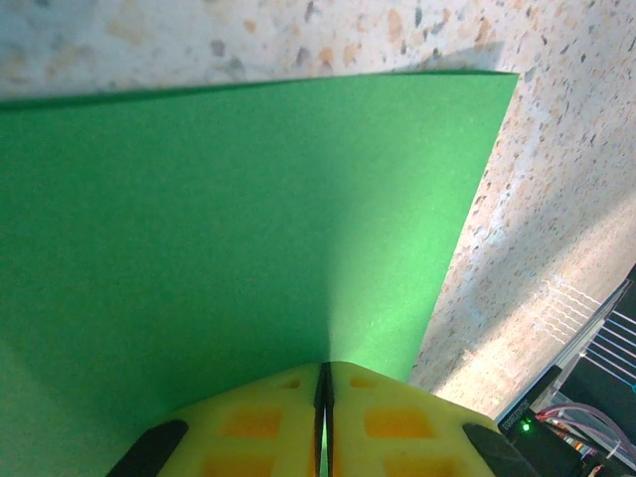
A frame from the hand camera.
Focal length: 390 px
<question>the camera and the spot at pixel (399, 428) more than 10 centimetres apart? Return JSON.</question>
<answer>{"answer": false}</answer>
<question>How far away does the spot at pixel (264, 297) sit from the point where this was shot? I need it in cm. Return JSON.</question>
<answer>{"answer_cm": 6.7}</answer>
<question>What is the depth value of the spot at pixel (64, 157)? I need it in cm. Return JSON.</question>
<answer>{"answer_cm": 3.8}</answer>
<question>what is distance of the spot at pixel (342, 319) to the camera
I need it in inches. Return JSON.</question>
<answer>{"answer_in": 3.4}</answer>
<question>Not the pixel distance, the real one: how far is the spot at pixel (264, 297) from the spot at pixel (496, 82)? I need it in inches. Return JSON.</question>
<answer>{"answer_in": 2.5}</answer>
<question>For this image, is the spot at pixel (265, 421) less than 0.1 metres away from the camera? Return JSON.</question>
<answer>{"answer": true}</answer>
